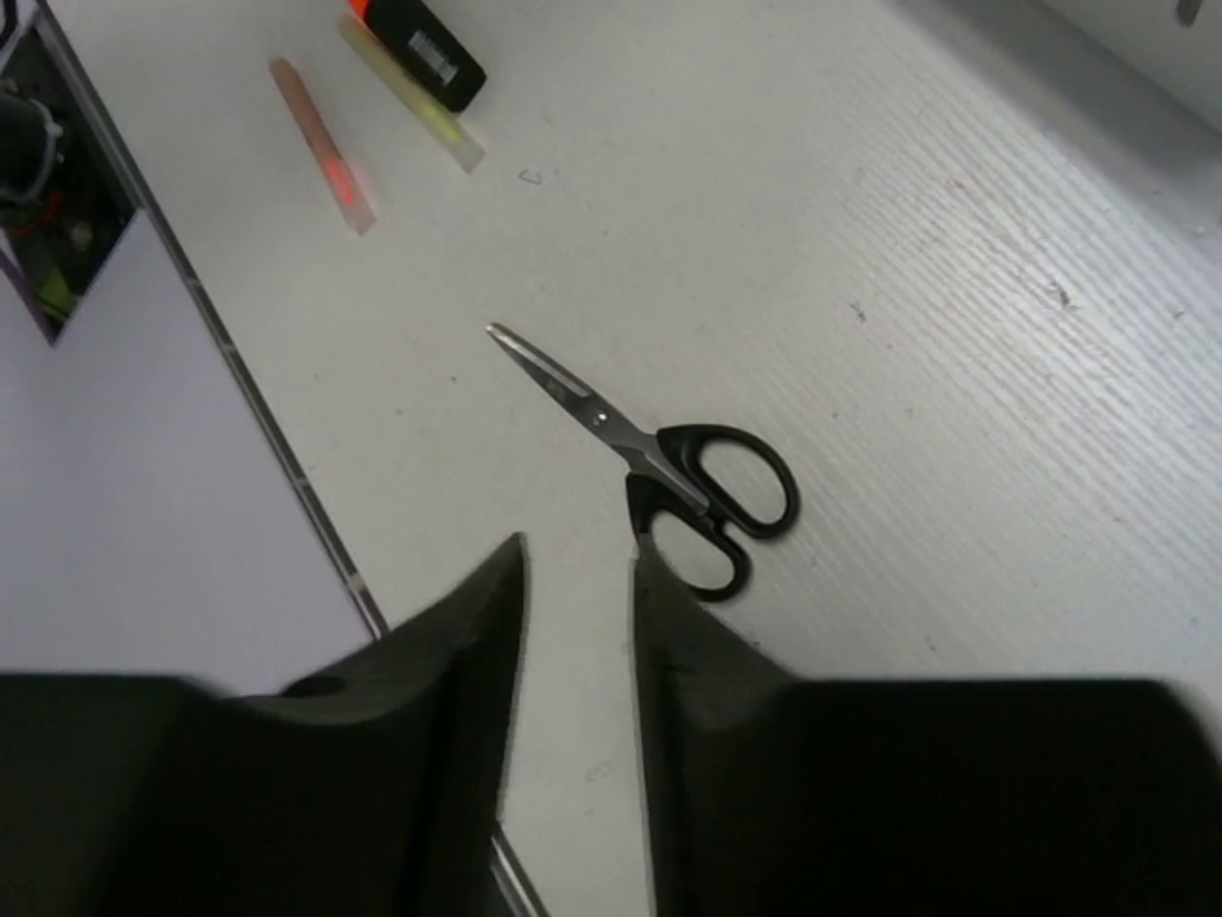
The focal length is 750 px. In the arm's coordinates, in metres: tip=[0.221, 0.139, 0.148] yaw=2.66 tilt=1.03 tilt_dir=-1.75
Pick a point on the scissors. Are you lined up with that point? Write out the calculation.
Scissors: pixel (673, 482)
Going straight down, the gripper lands at: (761, 540)
Gap right in the picture ≈ -0.034 m
Gap up in the picture ≈ 0.022 m
Picture right, in the arm's axes = (cos(yaw), sin(yaw)) = (cos(2.66), sin(2.66)) = (-0.886, 0.463)
Picture up, in the arm's axes = (-sin(yaw), cos(yaw)) = (-0.463, -0.886)
Move = gap right × picture right + gap up × picture up = -0.034 × (-0.886, 0.463) + 0.022 × (-0.463, -0.886) = (0.020, -0.035) m
Target = tip + move = (0.221, 0.139) + (0.020, -0.035) = (0.241, 0.104) m
Length of the move = √(0.020² + (-0.035)²) = 0.040 m
Lined up (within 0.02 m)? 0.040 ≥ 0.02, so no
